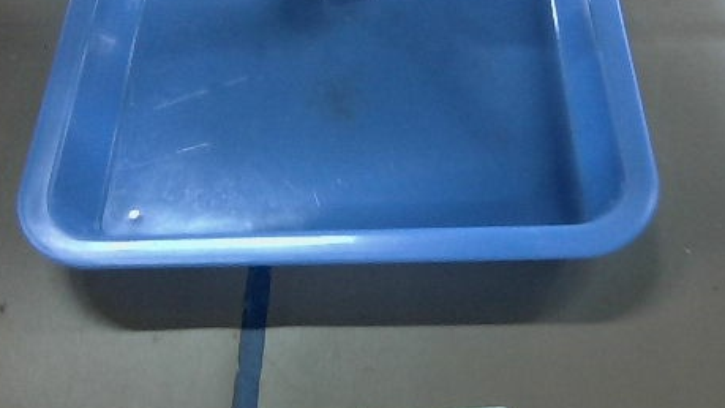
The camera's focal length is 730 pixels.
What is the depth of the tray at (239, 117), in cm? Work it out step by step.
Physical size ≈ 26.3 cm
Opposite edges: (57, 52), (627, 52)
Size in pixels = 627 - 57 = 570 px
Depth = focal length * physical size / size in pixels = 730 * 26.3 / 570 = 33.7 cm
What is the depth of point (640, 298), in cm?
30.1
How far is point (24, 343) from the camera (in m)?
0.303
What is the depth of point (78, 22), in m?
0.351
